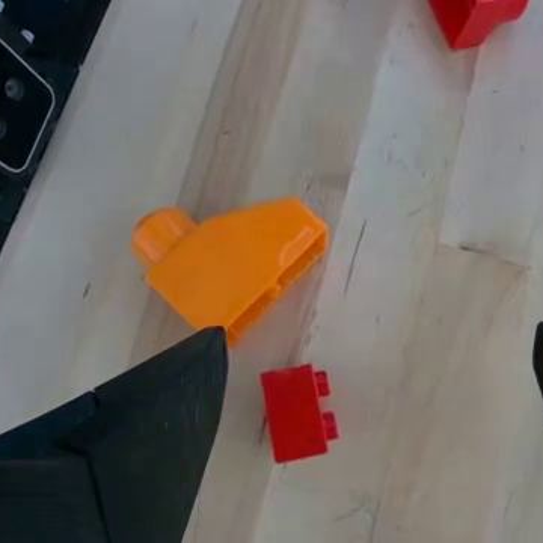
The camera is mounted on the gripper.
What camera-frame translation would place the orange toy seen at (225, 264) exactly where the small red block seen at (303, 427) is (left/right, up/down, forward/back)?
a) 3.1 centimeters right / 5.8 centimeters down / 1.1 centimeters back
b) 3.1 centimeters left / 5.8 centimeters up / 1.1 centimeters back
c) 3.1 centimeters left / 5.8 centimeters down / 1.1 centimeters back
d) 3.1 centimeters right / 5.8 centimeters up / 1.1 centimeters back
a
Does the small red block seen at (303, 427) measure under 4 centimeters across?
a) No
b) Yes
b
